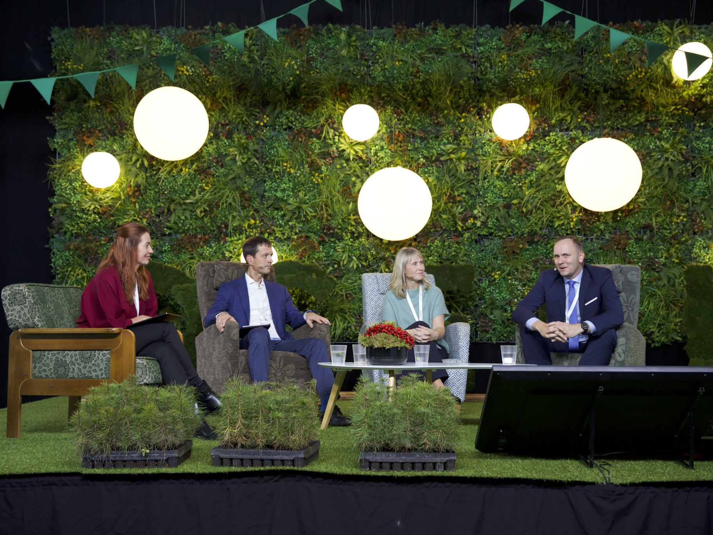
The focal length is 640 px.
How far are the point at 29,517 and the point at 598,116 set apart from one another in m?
4.97

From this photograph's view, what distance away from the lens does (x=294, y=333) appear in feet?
13.5

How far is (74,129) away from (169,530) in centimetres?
429

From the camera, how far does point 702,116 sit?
5381 millimetres

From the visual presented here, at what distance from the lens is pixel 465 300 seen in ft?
17.6

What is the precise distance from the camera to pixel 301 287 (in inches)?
195

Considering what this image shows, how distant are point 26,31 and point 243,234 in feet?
8.51

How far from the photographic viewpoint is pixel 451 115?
18.0 ft

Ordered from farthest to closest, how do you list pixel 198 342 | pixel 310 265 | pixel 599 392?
1. pixel 310 265
2. pixel 198 342
3. pixel 599 392

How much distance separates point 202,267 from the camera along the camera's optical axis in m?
4.11

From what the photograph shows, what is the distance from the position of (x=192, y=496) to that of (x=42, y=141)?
4.34 meters

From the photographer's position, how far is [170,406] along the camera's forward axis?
253cm

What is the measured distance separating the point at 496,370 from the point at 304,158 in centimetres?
359

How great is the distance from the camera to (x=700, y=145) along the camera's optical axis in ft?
17.5

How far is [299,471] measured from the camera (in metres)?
2.33

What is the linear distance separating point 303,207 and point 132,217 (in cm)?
147

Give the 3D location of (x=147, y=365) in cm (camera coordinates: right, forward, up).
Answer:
(-110, 338, -52)

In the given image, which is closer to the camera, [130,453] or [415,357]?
[130,453]

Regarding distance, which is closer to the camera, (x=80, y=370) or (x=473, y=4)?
(x=80, y=370)

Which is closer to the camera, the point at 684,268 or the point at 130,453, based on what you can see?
the point at 130,453

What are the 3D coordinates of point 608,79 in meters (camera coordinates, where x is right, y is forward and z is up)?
(2.11, 5.41, 1.57)

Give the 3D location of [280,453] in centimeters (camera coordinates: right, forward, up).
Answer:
(-29, 242, -70)

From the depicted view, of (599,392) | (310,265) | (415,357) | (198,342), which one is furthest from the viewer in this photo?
(310,265)
